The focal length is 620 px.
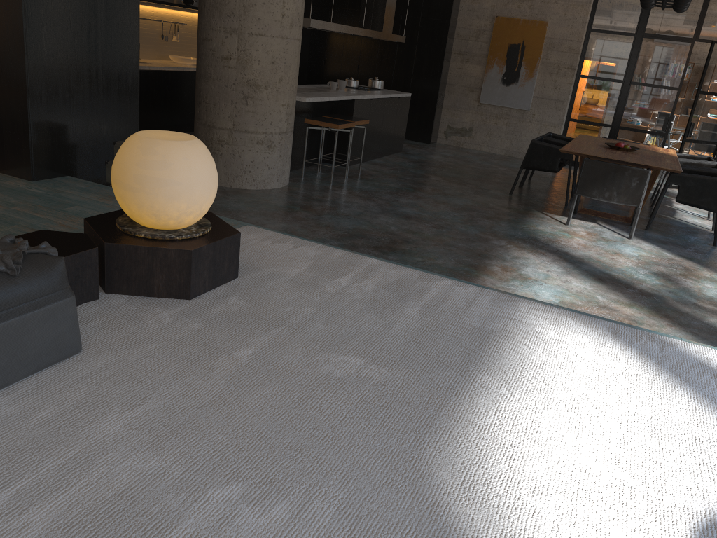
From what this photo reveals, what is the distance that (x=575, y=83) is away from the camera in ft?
35.8

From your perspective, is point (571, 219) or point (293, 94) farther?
point (571, 219)

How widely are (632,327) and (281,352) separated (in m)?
1.80

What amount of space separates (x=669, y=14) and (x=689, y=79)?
19.9 feet

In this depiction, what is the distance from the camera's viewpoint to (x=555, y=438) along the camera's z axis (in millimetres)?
2045

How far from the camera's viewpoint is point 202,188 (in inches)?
107

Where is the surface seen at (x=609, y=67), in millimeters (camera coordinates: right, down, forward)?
(4313, -3459, 10669)

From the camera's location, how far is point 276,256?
3.37 meters

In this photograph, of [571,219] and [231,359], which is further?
[571,219]

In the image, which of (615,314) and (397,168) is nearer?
(615,314)

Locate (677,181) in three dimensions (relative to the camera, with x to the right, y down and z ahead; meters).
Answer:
(3.53, -0.97, 6.87)

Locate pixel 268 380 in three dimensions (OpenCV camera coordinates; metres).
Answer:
(-0.31, 0.39, 2.15)

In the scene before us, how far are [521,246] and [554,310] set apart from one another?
2.82m

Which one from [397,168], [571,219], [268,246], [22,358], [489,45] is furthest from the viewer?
[489,45]

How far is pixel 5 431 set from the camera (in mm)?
1730

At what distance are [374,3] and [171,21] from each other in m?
3.39

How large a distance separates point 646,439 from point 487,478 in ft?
2.23

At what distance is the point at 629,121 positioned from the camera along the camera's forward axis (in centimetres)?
1076

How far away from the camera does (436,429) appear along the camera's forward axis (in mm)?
2013

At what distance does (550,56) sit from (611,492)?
10.3m

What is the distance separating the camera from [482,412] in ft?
7.01

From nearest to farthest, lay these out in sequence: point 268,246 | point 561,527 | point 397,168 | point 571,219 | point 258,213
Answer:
point 561,527, point 268,246, point 258,213, point 571,219, point 397,168

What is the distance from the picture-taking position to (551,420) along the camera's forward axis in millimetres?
2144
